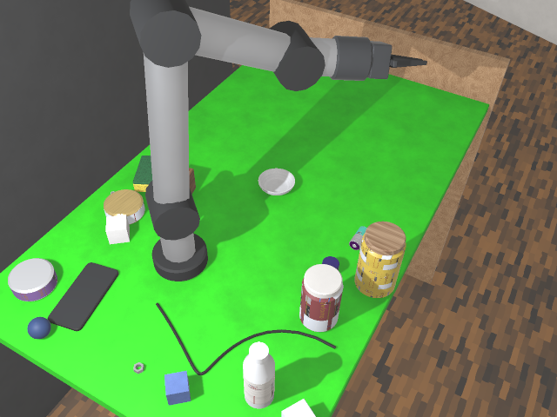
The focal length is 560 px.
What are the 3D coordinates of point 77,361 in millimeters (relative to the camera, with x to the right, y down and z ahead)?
(-354, 271, 986)

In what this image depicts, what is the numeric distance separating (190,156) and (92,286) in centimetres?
42.8

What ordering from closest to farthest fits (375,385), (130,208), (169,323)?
(169,323) → (130,208) → (375,385)

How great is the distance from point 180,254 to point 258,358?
32.6 cm

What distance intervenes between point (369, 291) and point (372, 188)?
31.5 centimetres

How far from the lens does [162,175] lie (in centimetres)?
94.1

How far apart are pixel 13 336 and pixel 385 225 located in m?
0.712

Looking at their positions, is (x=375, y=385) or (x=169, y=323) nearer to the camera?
(x=169, y=323)

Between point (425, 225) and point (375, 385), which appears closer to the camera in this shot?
point (425, 225)

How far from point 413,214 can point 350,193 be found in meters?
0.152

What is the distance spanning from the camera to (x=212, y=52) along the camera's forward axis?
2.713 ft

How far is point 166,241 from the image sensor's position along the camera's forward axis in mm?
1061

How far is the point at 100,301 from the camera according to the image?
3.520 feet

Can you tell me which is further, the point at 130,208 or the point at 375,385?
the point at 375,385

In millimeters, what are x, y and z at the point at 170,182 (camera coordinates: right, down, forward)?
(-185, -44, 952)

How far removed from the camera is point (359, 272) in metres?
1.074

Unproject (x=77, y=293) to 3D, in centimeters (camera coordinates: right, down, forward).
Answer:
(-38.7, 16.4, 107.9)

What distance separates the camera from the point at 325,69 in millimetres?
947

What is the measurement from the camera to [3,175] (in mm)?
1256

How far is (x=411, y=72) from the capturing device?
5.325 feet

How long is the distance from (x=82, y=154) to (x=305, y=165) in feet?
1.929

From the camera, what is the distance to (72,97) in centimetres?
135.5

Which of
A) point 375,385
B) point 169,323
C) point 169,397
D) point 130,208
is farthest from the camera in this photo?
point 375,385
